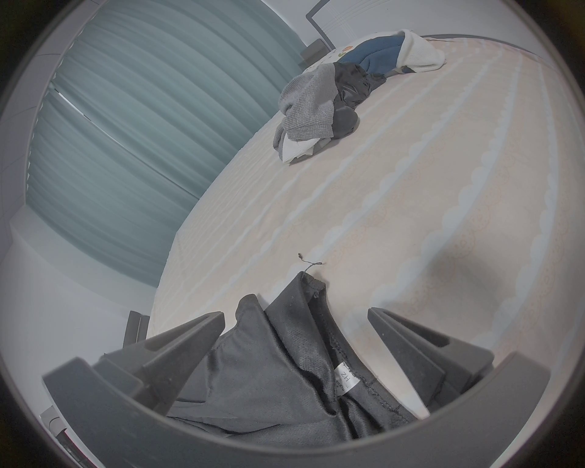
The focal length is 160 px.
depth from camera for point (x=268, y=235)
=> 24.4 cm.
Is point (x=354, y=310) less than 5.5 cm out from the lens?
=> No.
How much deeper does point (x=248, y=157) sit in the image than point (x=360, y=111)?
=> 41.1 cm.
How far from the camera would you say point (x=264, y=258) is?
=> 22.3 cm.
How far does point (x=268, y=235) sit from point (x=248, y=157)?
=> 57.7 cm.
